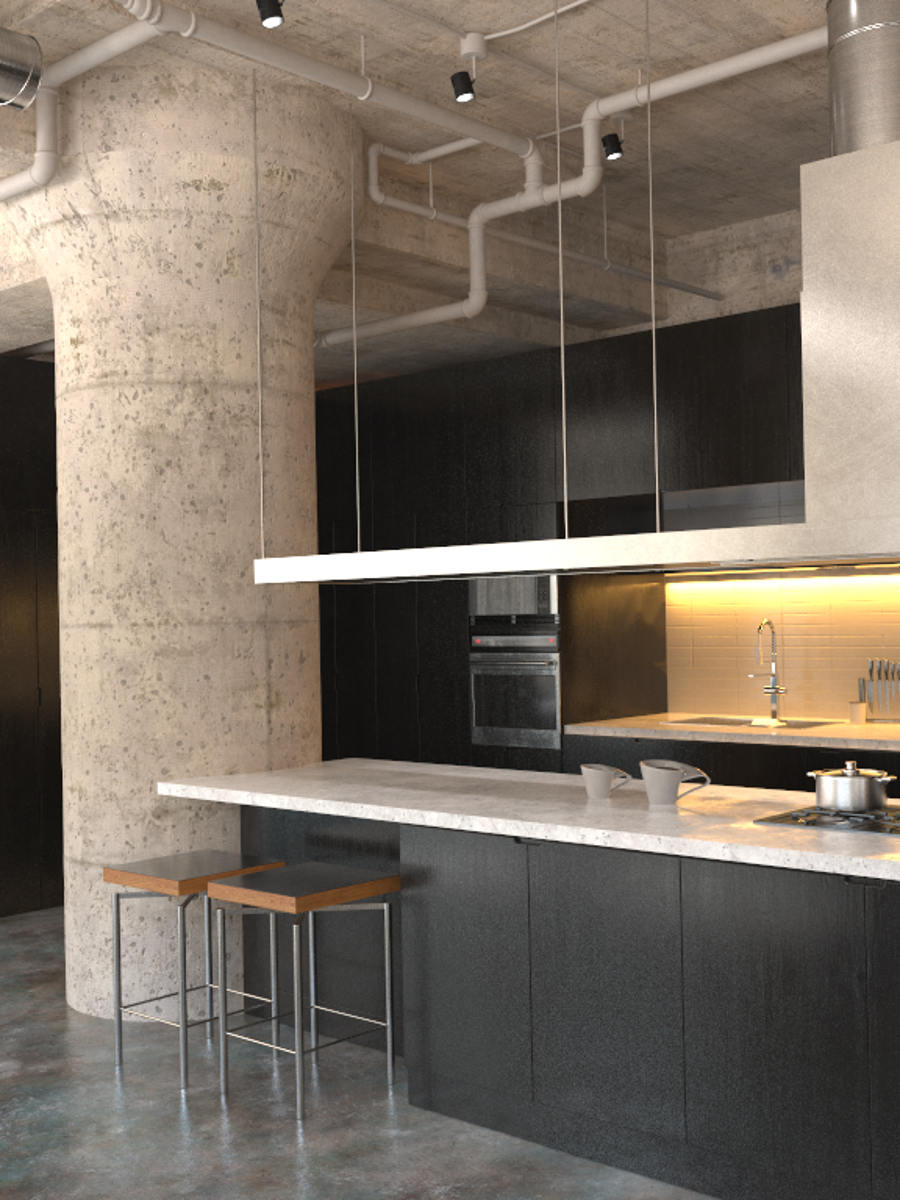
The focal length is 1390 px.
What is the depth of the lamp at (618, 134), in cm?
606.5
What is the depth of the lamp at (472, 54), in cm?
534.2
